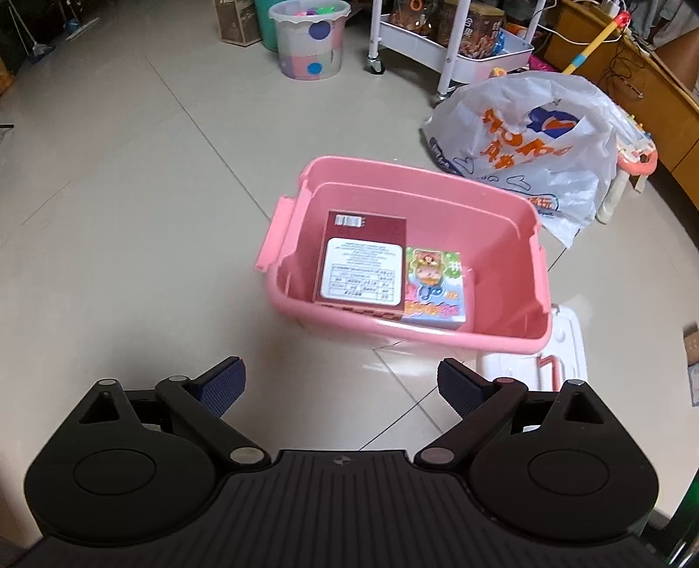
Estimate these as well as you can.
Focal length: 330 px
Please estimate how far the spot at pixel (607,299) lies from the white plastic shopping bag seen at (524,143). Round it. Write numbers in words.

thirty-three centimetres

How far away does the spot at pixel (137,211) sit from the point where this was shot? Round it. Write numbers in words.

fifty centimetres

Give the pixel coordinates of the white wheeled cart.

(445,44)

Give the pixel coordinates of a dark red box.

(362,257)

